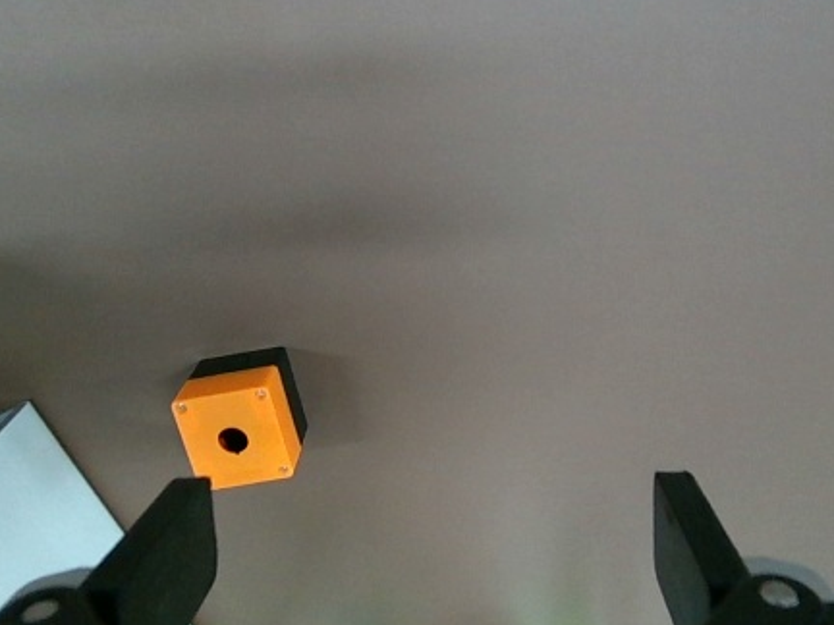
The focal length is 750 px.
Query: What's the distance to the orange box from the camera position? Tell me briefly.
Result: In this image, the depth of the orange box is roughly 0.54 m.
Query: I'd like to know the width of the orange box. Tell me briefly.
Result: Edge to edge, the orange box spans 0.09 m.
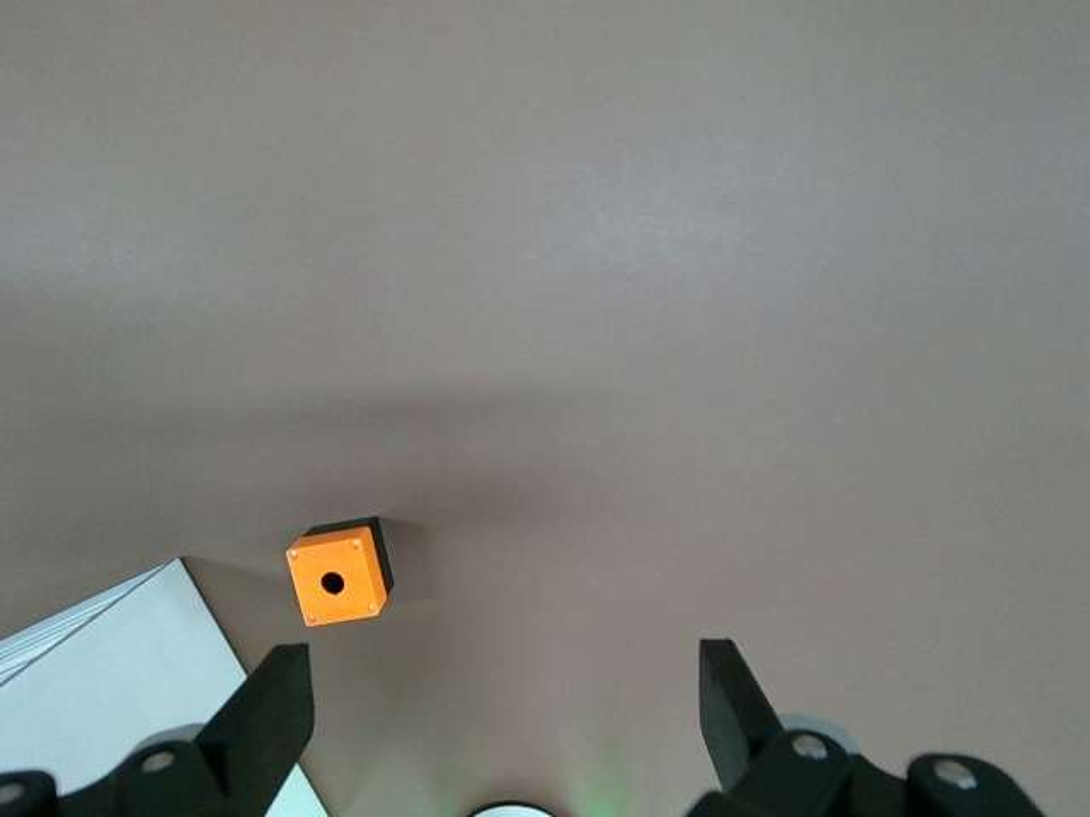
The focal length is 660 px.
Query: What's the distance to the orange box from the camera position? Tell me briefly.
Result: In this image, the depth of the orange box is roughly 0.61 m.
